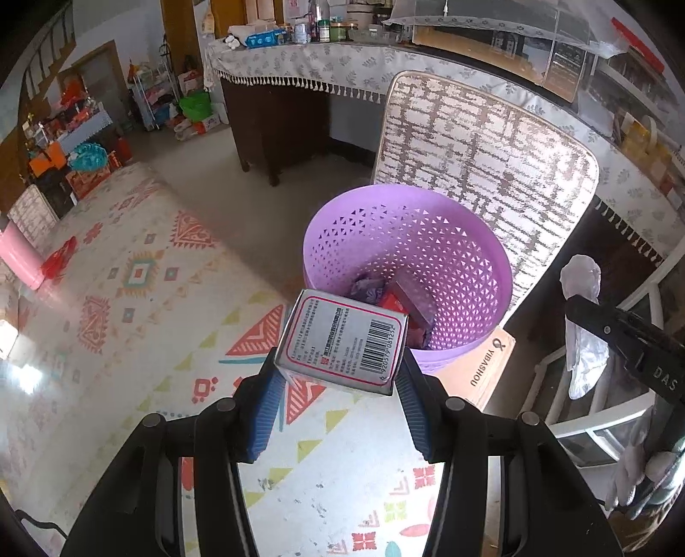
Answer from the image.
What's the depth to the small white box @ [343, 345] (centimetres)? Roughly is fine. Digits only.
Answer:
10
What's the camera depth reading for the patterned floor mat @ [141, 309] (centimetres)? Roughly is fine. Digits only.
Answer:
22
Can you measure the patterned floor mat @ [141, 309] to the small white box @ [343, 345] (centimetres)? Roughly is fine. Digits only.
Answer:
25
Estimate the distance from the camera to the purple basket @ [463, 240]. In centimetres, please. Roughly is fine. Digits only.
Answer:
30
Which is closest to the camera between the table @ [326, 73] and the point at [265, 286]?
Answer:
point at [265, 286]
How far from the camera would you say the point at [380, 453] is (centimetres)? Roughly is fine. Digits only.
Answer:
16
Do you think the point at [239, 202] or the point at [318, 369] is closer to the camera?
Answer:
point at [318, 369]
